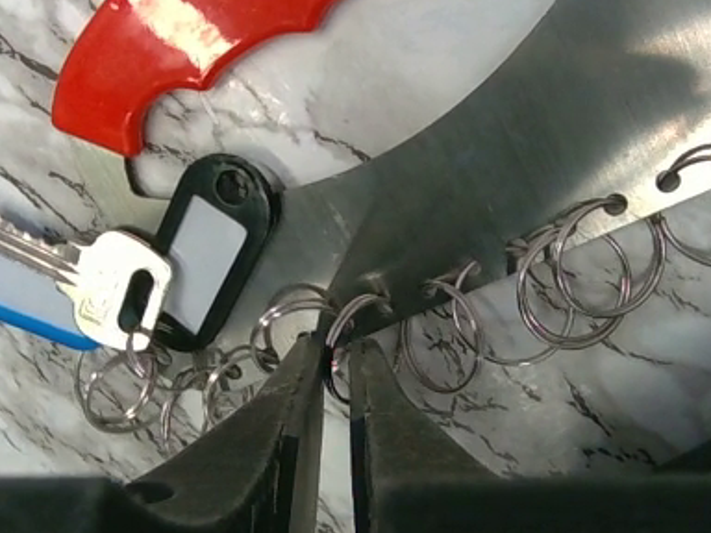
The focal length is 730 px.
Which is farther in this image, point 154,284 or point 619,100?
point 154,284

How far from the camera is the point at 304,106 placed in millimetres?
144

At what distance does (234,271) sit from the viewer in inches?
6.14

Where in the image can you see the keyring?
(641, 50)

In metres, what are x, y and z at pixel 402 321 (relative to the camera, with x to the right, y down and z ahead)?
(0.010, 0.012, 0.156)

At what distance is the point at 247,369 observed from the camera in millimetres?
170

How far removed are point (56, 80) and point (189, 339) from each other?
0.063m

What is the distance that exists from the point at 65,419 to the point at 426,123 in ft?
0.400

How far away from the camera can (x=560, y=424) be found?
0.513 feet

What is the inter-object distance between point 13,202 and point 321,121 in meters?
0.077

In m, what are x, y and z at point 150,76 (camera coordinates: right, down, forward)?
(-0.041, -0.038, 0.146)

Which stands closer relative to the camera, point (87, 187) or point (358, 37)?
point (358, 37)

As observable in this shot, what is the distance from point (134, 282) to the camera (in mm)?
160

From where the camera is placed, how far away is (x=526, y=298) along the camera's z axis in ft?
0.485

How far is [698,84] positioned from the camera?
12.5cm

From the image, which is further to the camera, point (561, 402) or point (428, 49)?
point (561, 402)

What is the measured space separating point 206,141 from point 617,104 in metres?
0.081

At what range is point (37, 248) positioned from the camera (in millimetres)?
166
